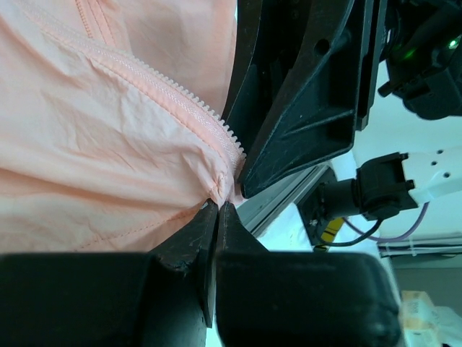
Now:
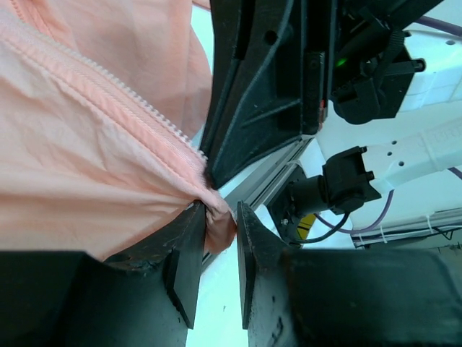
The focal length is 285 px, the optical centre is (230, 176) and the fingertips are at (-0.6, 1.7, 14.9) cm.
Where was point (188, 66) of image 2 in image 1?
[229, 56]
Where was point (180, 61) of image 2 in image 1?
[221, 51]
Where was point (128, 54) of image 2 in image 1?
[172, 39]
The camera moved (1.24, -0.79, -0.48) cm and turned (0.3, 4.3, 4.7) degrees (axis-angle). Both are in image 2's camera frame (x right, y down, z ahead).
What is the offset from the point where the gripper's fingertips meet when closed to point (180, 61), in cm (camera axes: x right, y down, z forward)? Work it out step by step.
Same point in image 1: (221, 51)
Lens distortion: small
Without the rotation = (221, 51) rotated by (-0.3, -4.3, -4.7) degrees = (189, 54)
Parallax in x = 189 - 180 = 9 px, too small to triangulate
Estimated depth: about 33.2 cm
Right of the camera: about -6.0 cm
Down from the camera: about -13.4 cm
From the fingertips = (right, down, depth) - fingertips = (-6.0, -13.4, 33.2) - (-0.6, 1.7, 14.9) = (-5.4, -15.1, 18.3) cm
Would the fingertips close on that exact spot? no
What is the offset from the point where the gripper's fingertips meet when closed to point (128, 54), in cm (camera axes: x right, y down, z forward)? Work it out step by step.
Same point in image 1: (172, 39)
Lens distortion: small, but the point shifts too little to triangulate reliably
Estimated depth: about 27.7 cm
Right of the camera: about -10.1 cm
Down from the camera: about -11.9 cm
From the fingertips = (right, down, depth) - fingertips = (-10.1, -11.9, 27.7) - (-0.6, 1.7, 14.9) = (-9.5, -13.6, 12.8) cm
Would the fingertips close on that exact spot? no
